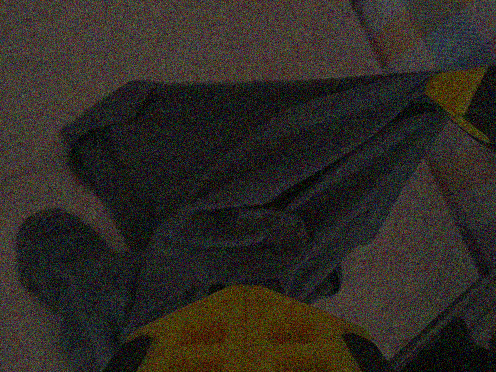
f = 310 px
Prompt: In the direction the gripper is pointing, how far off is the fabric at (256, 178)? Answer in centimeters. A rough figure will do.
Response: about 16 cm

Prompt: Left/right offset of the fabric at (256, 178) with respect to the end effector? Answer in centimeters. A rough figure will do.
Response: right 1 cm

